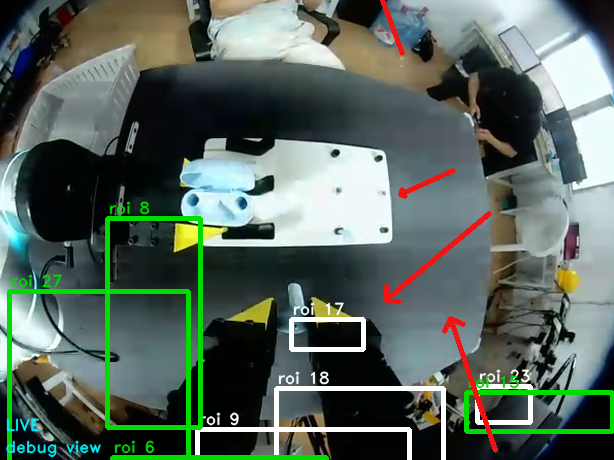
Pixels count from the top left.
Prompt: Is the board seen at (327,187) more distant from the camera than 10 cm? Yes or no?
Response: yes

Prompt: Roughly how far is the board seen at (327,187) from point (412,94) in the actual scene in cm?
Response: 34.1

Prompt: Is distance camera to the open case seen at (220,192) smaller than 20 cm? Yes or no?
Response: yes

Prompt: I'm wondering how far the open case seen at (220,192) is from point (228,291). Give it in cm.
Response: 20.1

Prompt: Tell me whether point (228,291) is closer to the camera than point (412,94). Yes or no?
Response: yes

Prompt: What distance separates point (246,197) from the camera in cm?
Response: 13.2

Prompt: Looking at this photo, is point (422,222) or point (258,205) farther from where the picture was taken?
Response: point (422,222)

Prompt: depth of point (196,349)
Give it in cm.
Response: 27.0

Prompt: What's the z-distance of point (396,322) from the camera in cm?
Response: 35.2

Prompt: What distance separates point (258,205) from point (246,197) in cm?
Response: 17.0

